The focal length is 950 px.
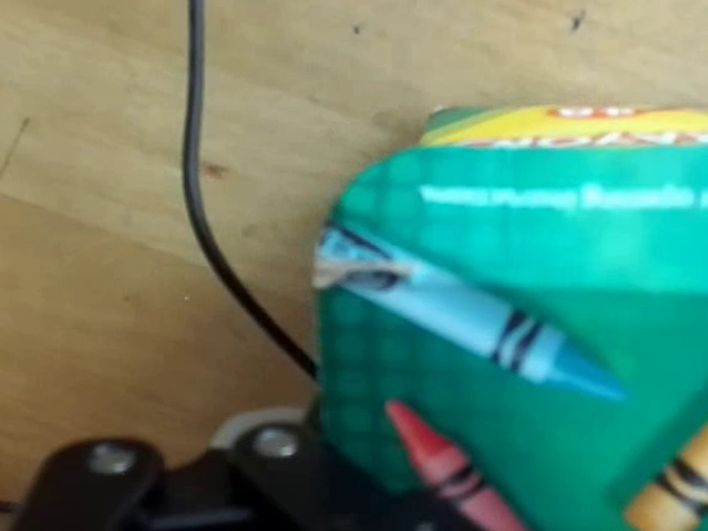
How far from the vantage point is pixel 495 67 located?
22.6cm

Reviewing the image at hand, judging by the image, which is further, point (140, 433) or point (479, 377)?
point (140, 433)

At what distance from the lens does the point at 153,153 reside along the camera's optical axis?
0.25m

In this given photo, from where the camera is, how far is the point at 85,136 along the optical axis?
25.3 centimetres

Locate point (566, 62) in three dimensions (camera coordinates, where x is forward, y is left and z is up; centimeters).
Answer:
(22.2, -5.1, 4.8)

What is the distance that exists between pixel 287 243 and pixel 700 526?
154mm

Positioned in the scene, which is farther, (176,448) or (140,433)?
(140,433)

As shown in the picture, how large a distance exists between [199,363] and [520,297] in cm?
17.1

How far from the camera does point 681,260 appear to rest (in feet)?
0.34

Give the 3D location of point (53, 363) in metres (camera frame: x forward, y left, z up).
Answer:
(0.273, 0.084, -0.028)

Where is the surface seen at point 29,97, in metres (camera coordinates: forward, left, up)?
(0.254, 0.084, 0.044)

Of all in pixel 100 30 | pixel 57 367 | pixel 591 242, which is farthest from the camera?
pixel 57 367

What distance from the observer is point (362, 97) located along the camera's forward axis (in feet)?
0.77

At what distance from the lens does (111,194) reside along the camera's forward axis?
0.26 meters

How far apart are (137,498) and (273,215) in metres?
0.15

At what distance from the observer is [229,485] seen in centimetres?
11.5

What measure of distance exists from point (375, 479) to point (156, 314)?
0.16 metres

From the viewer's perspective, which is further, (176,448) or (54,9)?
(54,9)

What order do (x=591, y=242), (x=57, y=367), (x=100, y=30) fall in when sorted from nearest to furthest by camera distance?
(x=591, y=242), (x=100, y=30), (x=57, y=367)

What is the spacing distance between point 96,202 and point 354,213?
161mm

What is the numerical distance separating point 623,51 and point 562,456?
0.445 feet

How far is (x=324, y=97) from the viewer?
9.34 inches

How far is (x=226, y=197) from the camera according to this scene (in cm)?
24.9
